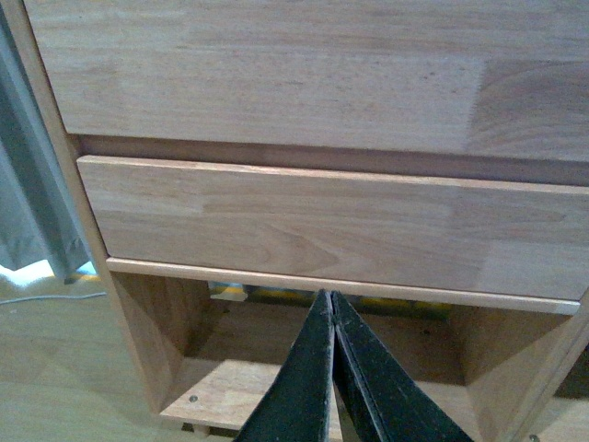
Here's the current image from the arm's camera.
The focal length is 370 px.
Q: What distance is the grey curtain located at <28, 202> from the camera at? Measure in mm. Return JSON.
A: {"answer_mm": 936}
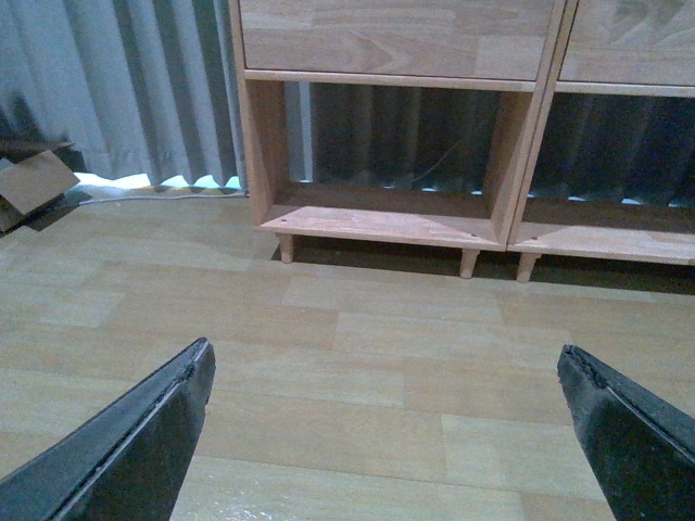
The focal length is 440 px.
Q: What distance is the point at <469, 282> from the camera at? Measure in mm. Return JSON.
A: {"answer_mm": 1056}
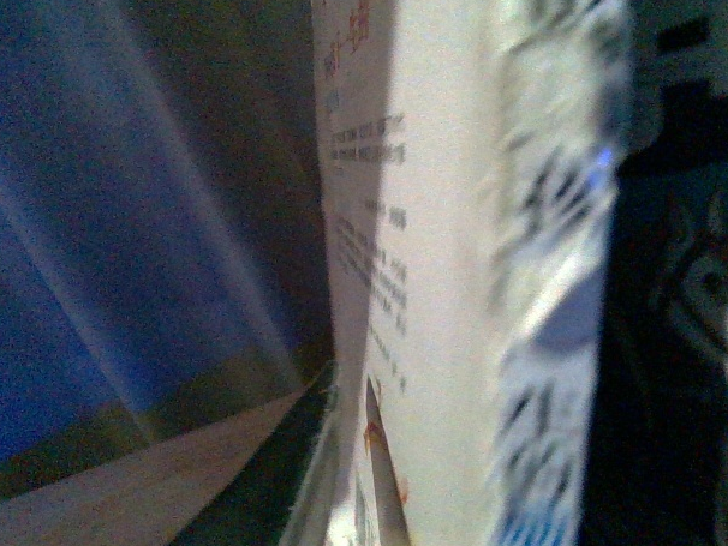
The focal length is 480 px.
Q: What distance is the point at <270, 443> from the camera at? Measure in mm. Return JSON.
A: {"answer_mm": 74}
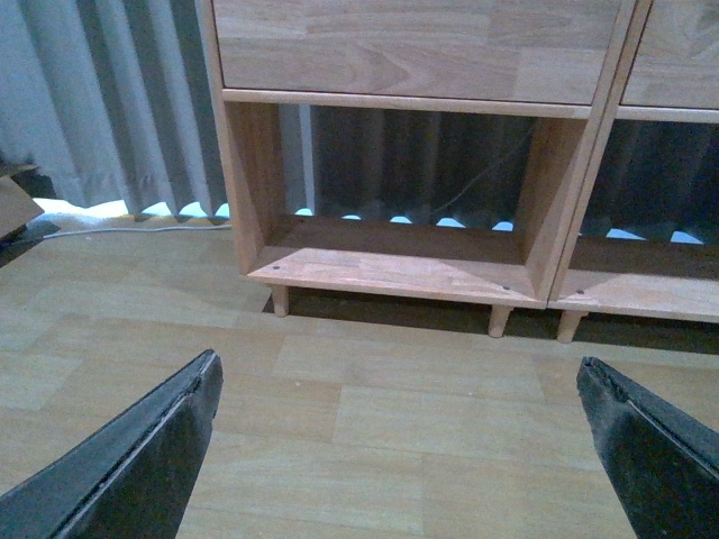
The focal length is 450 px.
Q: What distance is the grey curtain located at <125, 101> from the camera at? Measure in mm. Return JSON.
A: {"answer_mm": 1069}
